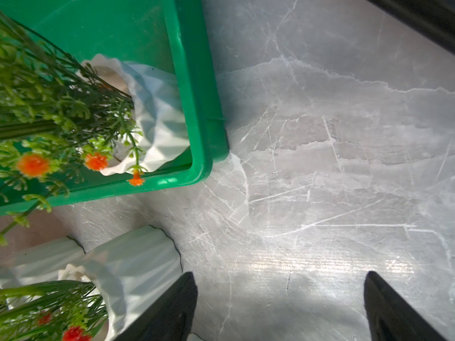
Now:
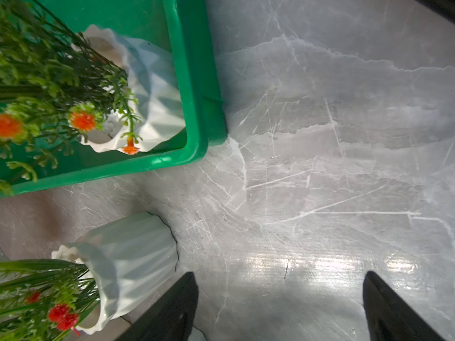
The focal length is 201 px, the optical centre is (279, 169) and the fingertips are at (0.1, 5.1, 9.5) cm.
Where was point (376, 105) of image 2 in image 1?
[372, 123]
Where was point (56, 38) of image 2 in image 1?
[66, 72]
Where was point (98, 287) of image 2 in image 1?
[106, 304]
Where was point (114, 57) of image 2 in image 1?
[118, 82]
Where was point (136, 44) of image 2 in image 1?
[141, 71]
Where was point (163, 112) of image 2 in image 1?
[168, 135]
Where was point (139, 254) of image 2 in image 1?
[144, 269]
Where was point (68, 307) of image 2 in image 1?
[81, 329]
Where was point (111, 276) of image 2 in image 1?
[118, 293]
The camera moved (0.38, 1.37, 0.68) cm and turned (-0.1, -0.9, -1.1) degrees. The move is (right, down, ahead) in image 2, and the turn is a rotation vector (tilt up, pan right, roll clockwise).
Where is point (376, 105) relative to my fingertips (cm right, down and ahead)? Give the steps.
Same point in image 1: (372, 123)
Lens distortion: small
Without the rotation = (372, 123) rotated by (0.1, 0.9, 1.1) degrees = (377, 124)
Parallax in y = 124 - 105 = 19 px
Pixels from centre = 124 - 169 = -45 px
Depth = (focal length * move down - pixels from centre * move ahead) / parallax = (201 * 1.37 - (-45) * 0.68) / 19 = (275.37 - (-30.6)) / 19 = 305.97 / 19 = 16.1 cm
Right of the camera ~ 7.8 cm
Down from the camera ~ -4.8 cm
Offset = (right, down, depth) - fingertips = (7.8, -4.8, 16.1) - (0.1, 5.1, 9.5) = (7.7, -9.9, 6.6) cm
Between the fingers? no
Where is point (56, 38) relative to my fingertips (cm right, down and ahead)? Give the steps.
Same point in image 1: (66, 72)
Lens distortion: small
Without the rotation = (66, 72) rotated by (0.1, 0.9, 1.1) degrees = (74, 69)
Parallax in y = 69 - 38 = 31 px
Pixels from centre = 69 - 169 = -100 px
Depth = (focal length * move down - pixels from centre * move ahead) / parallax = (201 * 1.37 - (-100) * 0.68) / 31 = (275.37 - (-68)) / 31 = 343.37 / 31 = 11.1 cm
Right of the camera ~ -12.4 cm
Down from the camera ~ -6.8 cm
Offset = (right, down, depth) - fingertips = (-12.4, -6.8, 11.1) - (0.1, 5.1, 9.5) = (-12.5, -11.9, 1.6) cm
Between the fingers? no
